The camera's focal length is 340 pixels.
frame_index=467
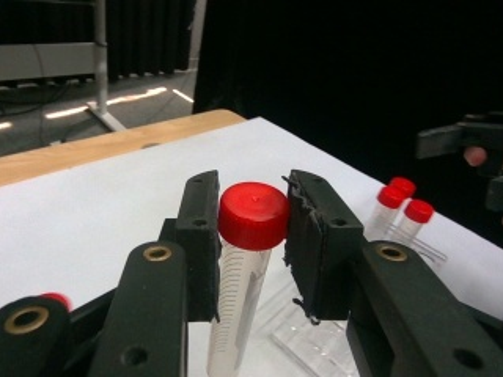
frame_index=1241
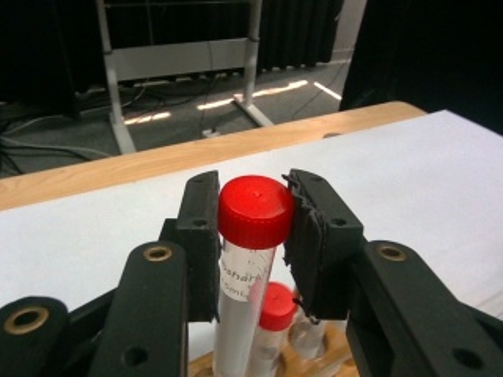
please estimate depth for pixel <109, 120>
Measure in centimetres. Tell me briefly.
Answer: The distance between the lens and pixel <109, 120> is 179.1 cm.
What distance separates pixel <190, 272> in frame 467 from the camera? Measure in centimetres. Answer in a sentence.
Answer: Pixel <190, 272> in frame 467 has a depth from the camera of 7.6 cm.
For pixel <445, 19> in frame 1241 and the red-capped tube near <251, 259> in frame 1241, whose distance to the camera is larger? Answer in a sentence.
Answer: Ranking pixel <445, 19> in frame 1241 and the red-capped tube near <251, 259> in frame 1241 by depth, the farther comes out as pixel <445, 19> in frame 1241.
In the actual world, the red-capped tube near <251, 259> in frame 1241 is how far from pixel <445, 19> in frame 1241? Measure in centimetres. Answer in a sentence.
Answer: The distance separating the red-capped tube near <251, 259> in frame 1241 and pixel <445, 19> in frame 1241 is roughly 148.3 cm.
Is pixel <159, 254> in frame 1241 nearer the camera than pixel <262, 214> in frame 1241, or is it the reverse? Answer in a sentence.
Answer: Of the two, pixel <159, 254> in frame 1241 and pixel <262, 214> in frame 1241, the one nearest the camera is pixel <159, 254> in frame 1241.
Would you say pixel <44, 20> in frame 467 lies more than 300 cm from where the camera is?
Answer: no
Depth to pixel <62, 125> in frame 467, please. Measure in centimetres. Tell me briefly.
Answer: Pixel <62, 125> in frame 467 is at a depth of 167.3 cm.
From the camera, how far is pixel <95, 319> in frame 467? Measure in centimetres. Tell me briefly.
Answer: The depth of pixel <95, 319> in frame 467 is 6.3 cm.
